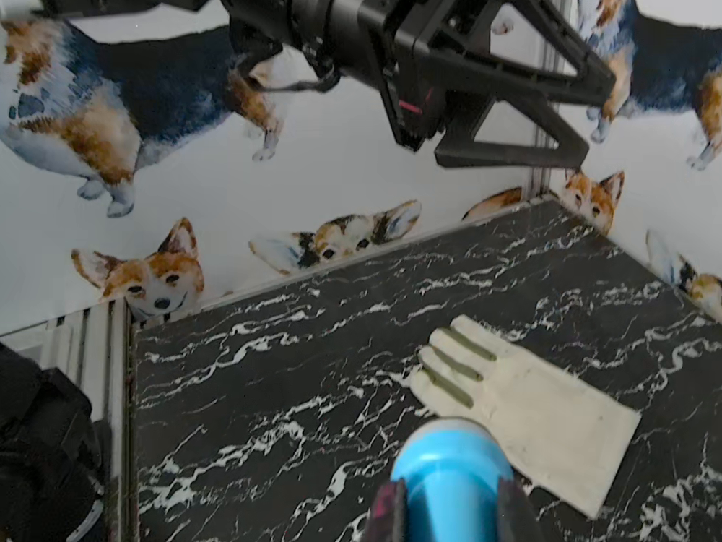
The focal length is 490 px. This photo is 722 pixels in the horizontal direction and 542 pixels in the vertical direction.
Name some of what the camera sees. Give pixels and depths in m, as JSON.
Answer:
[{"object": "blue stamp", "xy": [448, 535], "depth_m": 0.084}]

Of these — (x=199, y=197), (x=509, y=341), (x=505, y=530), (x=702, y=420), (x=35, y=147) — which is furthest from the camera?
(x=199, y=197)

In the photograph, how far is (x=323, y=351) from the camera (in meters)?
0.653

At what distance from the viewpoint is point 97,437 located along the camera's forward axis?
1.926 feet

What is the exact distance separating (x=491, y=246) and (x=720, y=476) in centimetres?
43.4

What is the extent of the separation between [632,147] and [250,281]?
64.2 cm

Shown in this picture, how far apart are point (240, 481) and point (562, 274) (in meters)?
0.490

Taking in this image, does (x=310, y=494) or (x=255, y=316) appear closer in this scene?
(x=310, y=494)

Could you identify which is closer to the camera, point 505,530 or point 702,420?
point 505,530

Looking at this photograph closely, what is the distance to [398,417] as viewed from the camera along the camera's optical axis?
0.560 m

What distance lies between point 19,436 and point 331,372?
11.36 inches

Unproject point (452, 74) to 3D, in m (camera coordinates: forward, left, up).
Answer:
(0.189, -0.037, 0.074)

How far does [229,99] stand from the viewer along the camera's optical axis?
0.679 m

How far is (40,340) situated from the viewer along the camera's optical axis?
747 mm

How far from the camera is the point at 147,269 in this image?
77.8cm

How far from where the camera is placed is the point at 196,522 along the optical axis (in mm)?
513

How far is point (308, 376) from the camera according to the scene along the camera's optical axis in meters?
0.627

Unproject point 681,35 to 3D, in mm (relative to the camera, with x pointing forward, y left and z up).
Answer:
(547, -419, 289)
